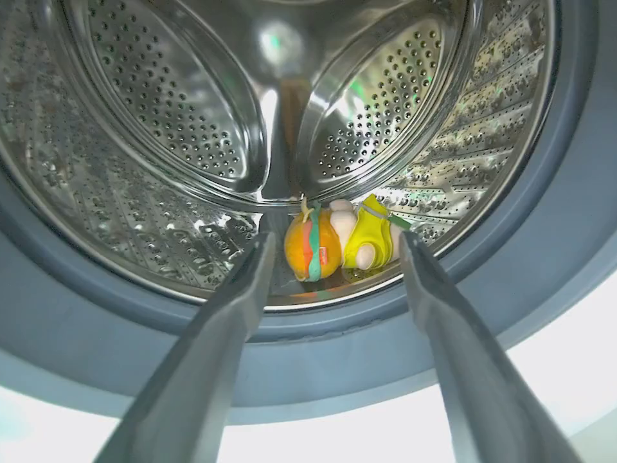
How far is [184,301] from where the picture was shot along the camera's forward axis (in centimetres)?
24.3

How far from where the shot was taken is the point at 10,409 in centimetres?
19.0

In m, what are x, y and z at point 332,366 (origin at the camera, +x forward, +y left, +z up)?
(0.233, -0.018, -0.100)

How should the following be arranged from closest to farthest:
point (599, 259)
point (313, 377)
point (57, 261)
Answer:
1. point (599, 259)
2. point (57, 261)
3. point (313, 377)

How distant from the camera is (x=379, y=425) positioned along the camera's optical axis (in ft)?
0.83

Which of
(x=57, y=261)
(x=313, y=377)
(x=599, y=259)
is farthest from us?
(x=313, y=377)

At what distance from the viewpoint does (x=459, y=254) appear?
9.31 inches

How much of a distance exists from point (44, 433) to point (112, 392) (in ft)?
0.28

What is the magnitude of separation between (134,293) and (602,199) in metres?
0.28

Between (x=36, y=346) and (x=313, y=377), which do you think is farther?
(x=313, y=377)

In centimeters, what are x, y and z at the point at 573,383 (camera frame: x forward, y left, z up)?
(21.2, -19.8, -11.5)

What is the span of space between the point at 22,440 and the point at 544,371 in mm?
353

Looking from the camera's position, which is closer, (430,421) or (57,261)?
(57,261)

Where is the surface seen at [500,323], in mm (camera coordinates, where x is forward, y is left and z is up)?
(188, -121, -59)

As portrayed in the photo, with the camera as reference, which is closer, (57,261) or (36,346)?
(36,346)

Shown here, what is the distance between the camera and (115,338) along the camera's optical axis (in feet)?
0.64

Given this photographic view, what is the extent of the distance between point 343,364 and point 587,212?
184 mm

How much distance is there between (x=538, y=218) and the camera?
0.602 feet

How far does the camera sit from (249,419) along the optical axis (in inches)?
8.29

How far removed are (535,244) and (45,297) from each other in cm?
27.8

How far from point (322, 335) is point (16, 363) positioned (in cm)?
18.2

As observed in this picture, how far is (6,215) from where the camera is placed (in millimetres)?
165

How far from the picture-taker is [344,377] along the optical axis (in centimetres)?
22.5
